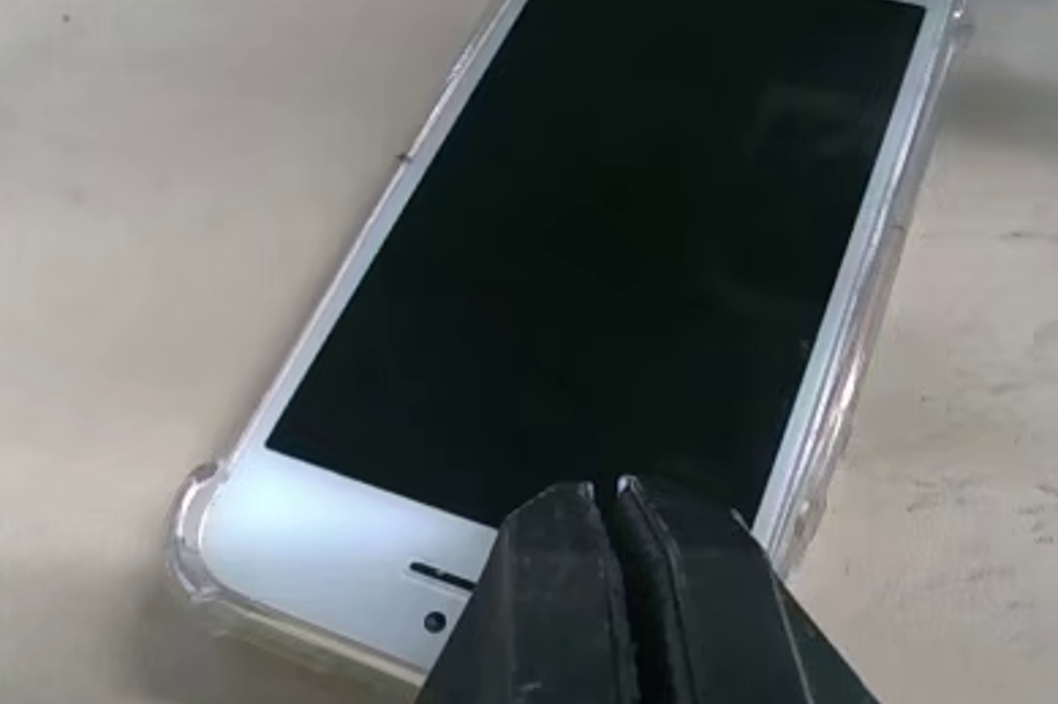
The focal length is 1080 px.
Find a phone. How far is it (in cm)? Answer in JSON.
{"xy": [624, 259], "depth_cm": 12.7}
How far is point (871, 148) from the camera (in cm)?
13.5
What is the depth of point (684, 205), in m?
0.130
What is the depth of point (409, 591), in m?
0.106
